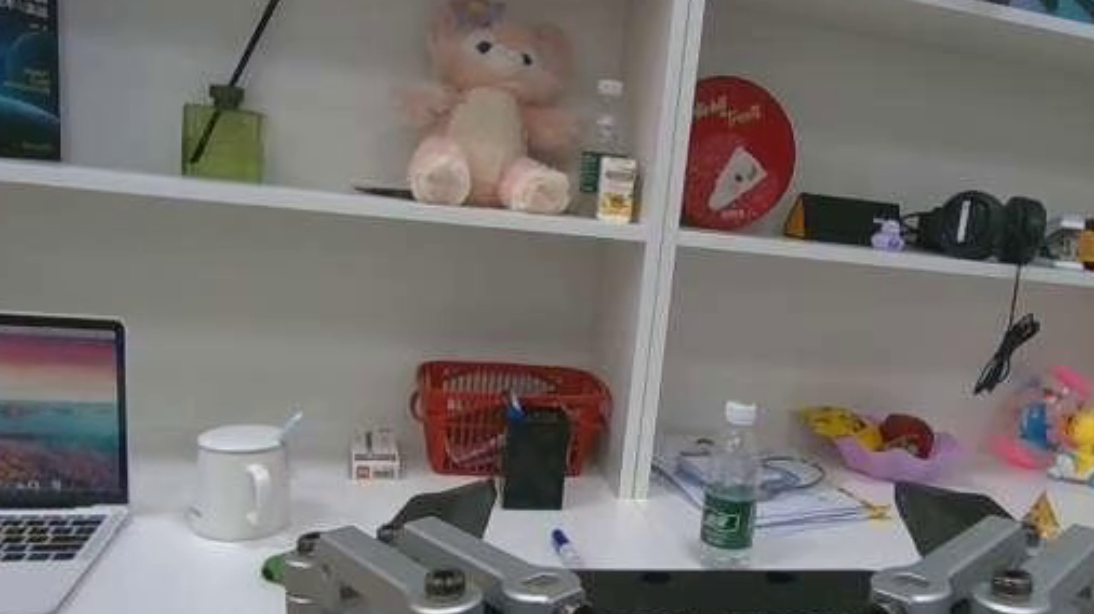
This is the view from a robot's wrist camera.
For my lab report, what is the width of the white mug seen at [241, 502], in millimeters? 84 millimeters
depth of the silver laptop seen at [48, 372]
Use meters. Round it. 0.79 meters
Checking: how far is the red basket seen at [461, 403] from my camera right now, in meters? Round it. 1.05 meters
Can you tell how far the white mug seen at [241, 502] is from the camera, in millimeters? 825 millimeters
